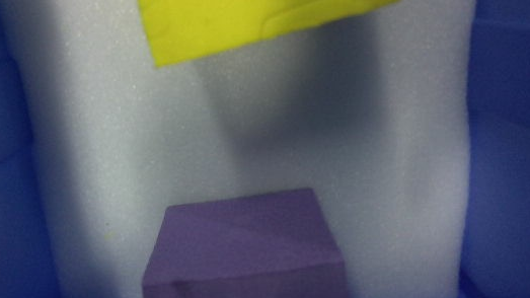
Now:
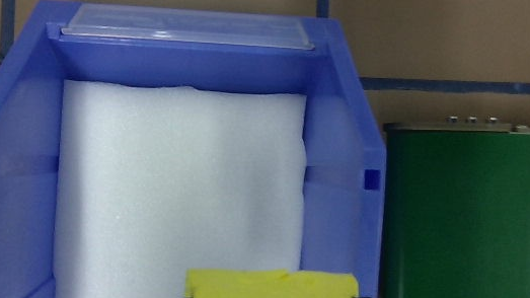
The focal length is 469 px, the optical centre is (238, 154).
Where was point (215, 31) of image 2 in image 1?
out of view
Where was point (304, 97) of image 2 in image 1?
out of view
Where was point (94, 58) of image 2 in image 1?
out of view
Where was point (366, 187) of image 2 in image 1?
out of view
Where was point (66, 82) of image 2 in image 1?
out of view
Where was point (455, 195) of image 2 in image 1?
out of view
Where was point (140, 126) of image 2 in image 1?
out of view
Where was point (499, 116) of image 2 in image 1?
out of view
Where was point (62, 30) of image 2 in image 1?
out of view
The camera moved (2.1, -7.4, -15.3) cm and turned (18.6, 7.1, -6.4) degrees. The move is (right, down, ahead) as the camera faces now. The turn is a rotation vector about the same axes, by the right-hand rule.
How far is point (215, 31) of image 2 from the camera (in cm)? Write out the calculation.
In image 1: out of view, so can't triangulate
Depth: about 29.9 cm
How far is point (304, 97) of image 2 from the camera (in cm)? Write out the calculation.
In image 1: out of view, so can't triangulate
Depth: about 33.5 cm
